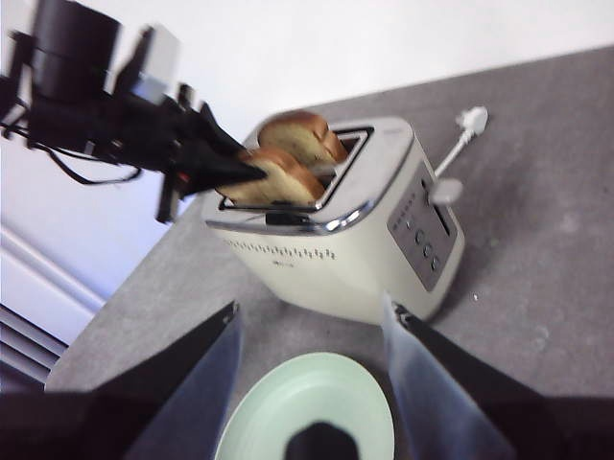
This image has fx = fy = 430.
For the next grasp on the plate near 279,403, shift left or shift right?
Left
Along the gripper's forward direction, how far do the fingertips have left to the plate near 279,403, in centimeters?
Approximately 27cm
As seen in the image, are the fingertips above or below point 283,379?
Above
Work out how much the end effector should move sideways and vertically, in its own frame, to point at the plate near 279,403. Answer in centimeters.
Left by 4cm and down by 29cm
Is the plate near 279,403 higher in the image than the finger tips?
No
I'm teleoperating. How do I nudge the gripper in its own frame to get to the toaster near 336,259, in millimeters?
Right by 20mm, down by 94mm and forward by 236mm
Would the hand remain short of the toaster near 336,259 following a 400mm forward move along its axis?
No
